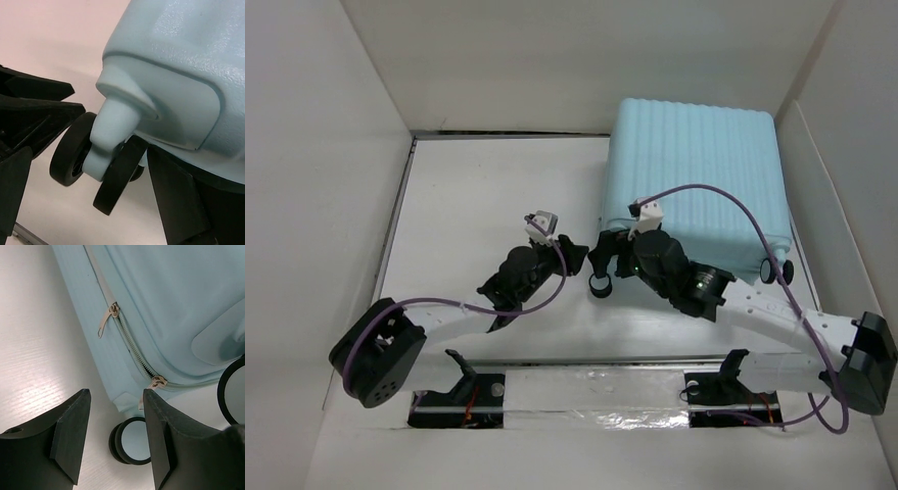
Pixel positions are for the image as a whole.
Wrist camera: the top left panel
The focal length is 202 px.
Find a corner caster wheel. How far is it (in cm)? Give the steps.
Position in the image: (66, 153)
Endpoints: (61, 184), (83, 113)
Apparent size = √((83 - 61)² + (184 - 113)²) = 74 px
Actual size ≈ 4.7 cm
Depth = focal length · actual size / apparent size = 202 · 4.7 / 74 = 12.8 cm
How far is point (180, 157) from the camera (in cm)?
11.8
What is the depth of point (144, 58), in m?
0.102
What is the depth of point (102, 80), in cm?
11.5
